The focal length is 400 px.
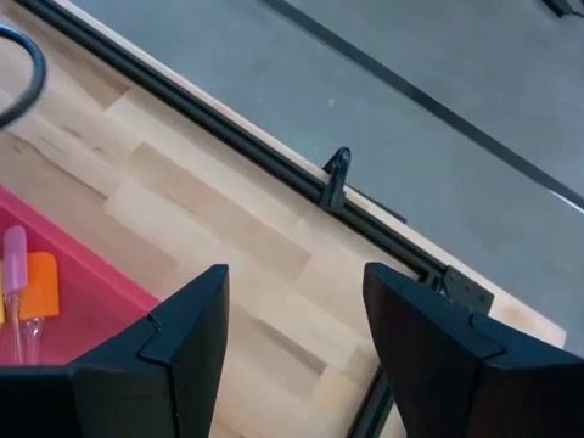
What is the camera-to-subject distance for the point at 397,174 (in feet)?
5.03

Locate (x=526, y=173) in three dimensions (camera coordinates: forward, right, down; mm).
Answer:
(1705, 975, -191)

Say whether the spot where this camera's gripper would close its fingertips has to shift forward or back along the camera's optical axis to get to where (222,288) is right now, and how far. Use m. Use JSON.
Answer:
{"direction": "back", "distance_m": 0.020}

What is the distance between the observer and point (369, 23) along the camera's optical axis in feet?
5.87

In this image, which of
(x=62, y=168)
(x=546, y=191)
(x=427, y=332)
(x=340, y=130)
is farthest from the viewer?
(x=546, y=191)

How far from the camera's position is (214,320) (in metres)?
0.08

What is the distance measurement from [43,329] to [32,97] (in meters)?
0.25

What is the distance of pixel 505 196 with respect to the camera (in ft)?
5.37

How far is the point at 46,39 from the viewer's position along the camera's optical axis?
0.43m

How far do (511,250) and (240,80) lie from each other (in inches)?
47.94

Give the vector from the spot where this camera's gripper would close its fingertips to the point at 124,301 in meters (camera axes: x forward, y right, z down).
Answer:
(0.256, -0.162, 0.060)

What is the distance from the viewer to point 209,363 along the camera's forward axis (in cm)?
8.1

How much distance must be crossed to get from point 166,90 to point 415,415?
0.43m

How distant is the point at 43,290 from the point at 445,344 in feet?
1.22

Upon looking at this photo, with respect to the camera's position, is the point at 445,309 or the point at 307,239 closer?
the point at 445,309

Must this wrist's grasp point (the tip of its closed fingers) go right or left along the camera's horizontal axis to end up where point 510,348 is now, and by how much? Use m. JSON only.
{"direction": "right", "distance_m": 0.031}

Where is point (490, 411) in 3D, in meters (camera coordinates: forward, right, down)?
(0.061, 0.030, 0.029)

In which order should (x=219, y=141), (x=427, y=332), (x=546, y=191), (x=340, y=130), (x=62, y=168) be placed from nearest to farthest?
1. (x=427, y=332)
2. (x=62, y=168)
3. (x=219, y=141)
4. (x=340, y=130)
5. (x=546, y=191)

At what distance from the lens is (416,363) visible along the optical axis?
0.08 metres

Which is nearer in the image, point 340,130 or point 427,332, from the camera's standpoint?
point 427,332

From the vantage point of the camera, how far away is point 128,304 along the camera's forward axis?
1.202 feet

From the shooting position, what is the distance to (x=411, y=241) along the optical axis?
450 millimetres

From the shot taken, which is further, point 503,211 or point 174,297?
point 503,211

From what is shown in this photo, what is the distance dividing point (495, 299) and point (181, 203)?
360 mm

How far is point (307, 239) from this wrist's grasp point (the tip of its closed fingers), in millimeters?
326

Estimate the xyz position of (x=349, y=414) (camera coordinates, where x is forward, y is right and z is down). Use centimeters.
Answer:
(38.8, 5.5, 18.9)

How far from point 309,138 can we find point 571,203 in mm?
1147
